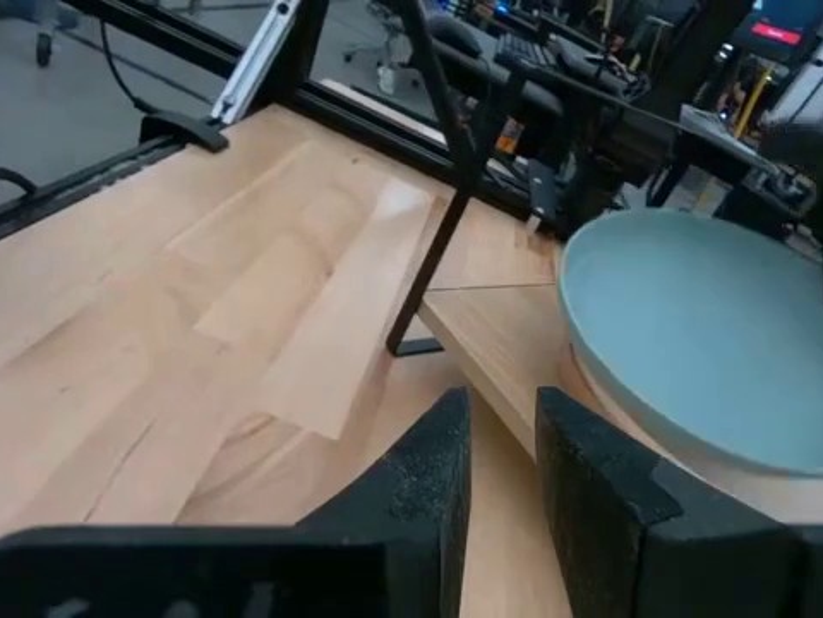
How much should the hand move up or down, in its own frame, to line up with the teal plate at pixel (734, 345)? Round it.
7 centimeters down
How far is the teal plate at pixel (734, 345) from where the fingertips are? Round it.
about 25 centimeters
